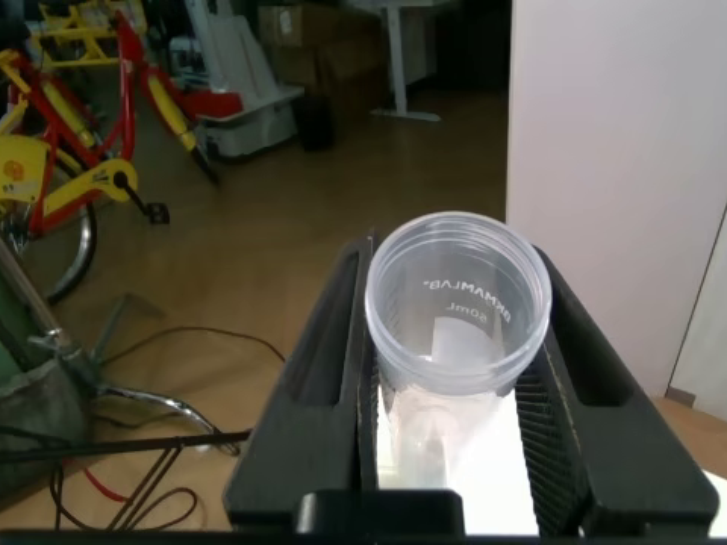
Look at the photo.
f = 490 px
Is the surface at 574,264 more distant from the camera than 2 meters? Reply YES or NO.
NO

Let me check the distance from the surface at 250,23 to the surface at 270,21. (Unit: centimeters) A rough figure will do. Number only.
13

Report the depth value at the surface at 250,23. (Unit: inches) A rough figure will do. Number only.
122

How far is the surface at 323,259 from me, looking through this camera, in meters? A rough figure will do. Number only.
1.94

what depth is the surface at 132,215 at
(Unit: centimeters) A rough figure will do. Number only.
255

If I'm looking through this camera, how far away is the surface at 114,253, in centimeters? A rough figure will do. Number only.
225

